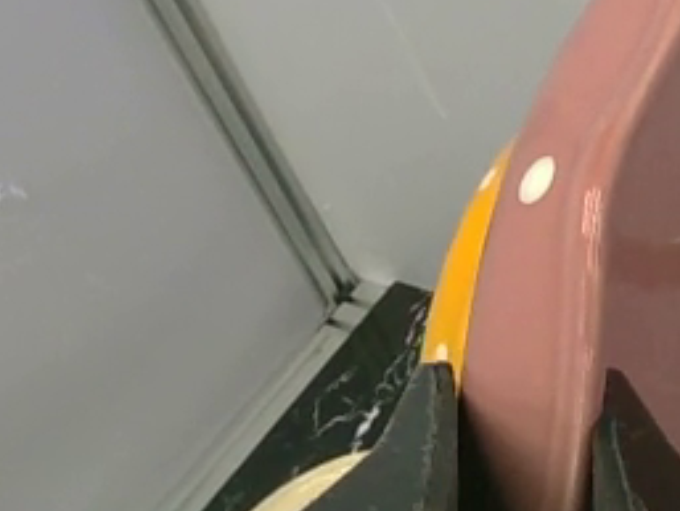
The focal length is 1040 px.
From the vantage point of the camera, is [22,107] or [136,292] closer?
[22,107]

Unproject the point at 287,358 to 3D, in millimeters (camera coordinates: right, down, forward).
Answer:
(-47, 99, 1024)

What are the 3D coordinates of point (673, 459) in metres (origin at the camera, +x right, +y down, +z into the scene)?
(0.034, 0.021, 0.102)

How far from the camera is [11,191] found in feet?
2.630

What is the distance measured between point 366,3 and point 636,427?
62.0cm

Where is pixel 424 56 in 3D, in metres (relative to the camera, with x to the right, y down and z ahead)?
(0.059, -0.135, 0.708)

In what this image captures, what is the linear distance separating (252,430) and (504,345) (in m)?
0.834

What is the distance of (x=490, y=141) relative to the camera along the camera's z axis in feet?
2.390

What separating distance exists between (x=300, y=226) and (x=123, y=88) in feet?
0.718

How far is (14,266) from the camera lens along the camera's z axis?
0.818 meters

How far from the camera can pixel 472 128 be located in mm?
732

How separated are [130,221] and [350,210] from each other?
0.190 meters

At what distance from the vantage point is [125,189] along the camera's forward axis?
865 mm

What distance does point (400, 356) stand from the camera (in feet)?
3.018

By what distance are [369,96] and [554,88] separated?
2.169ft

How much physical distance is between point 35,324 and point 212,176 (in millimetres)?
188

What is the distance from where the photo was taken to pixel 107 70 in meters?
0.828

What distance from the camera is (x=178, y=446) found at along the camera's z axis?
3.180 ft

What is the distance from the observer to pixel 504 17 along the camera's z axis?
0.623 meters
